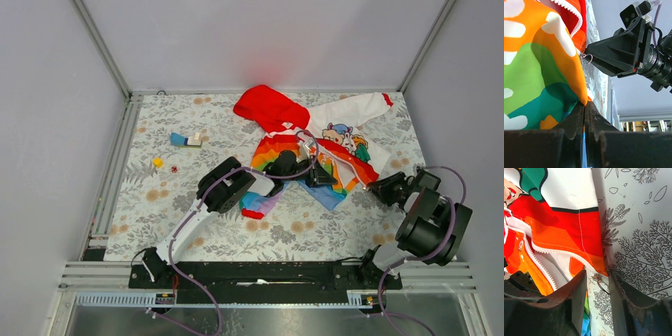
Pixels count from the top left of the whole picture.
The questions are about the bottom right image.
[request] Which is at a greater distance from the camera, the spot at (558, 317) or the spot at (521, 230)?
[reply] the spot at (521, 230)
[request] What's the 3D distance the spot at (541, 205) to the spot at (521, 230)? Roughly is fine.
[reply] ~5in
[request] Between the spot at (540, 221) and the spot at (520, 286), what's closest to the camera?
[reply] the spot at (540, 221)
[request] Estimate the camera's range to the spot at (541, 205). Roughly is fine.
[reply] ~8in
